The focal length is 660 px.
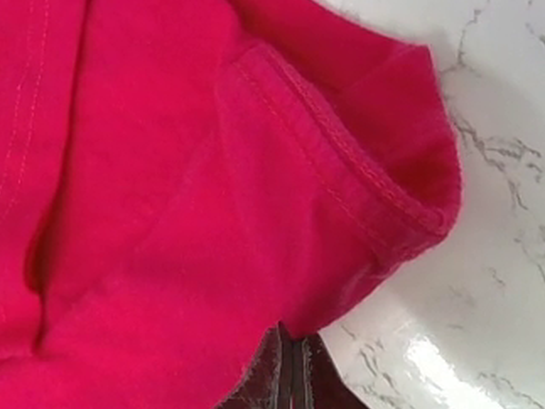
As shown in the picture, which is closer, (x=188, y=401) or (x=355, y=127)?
(x=355, y=127)

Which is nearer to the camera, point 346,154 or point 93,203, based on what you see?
point 346,154

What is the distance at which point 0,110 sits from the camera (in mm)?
228

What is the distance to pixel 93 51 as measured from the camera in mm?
215

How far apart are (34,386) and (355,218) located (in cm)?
14.6

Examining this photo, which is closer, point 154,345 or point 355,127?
point 355,127

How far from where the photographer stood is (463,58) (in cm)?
16.0

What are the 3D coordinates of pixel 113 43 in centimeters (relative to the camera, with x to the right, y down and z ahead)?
(-4.9, -5.0, 21.1)

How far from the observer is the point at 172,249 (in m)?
0.203

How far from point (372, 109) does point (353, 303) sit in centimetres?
4.9

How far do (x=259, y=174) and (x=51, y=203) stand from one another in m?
0.088

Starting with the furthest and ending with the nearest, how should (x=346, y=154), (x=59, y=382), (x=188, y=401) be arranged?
(x=59, y=382)
(x=188, y=401)
(x=346, y=154)

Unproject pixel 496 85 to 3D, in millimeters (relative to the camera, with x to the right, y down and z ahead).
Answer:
(53, -28, 156)

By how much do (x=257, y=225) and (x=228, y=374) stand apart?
0.050 metres

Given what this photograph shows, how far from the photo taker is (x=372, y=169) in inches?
6.08

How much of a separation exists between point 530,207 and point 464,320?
33mm

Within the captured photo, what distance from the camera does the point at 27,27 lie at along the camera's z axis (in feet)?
0.728

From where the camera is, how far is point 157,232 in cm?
20.7

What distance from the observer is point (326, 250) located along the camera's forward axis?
0.161 meters

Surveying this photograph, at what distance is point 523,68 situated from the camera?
15.3 cm

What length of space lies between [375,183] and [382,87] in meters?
0.028

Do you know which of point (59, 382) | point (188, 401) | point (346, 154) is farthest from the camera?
point (59, 382)

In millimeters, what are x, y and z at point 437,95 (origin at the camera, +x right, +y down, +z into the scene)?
(40, -26, 161)
